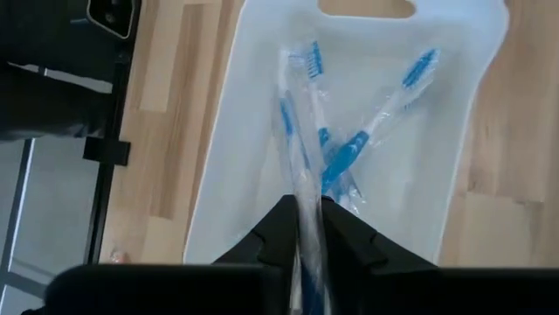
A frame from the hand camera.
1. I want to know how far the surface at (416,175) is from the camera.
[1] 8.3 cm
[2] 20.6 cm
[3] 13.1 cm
2
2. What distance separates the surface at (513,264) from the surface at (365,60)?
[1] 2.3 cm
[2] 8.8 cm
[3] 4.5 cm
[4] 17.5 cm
4
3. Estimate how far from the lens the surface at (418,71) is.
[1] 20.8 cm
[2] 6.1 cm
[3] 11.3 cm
1
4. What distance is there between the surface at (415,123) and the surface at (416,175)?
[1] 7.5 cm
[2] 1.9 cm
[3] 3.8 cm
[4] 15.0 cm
3
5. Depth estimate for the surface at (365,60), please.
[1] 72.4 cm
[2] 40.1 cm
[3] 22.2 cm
3
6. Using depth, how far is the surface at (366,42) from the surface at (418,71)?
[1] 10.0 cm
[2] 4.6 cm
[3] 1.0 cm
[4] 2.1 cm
2
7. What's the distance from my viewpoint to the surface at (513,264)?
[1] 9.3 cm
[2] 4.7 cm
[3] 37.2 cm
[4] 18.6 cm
4
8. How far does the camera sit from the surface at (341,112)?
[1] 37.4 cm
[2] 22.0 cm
2
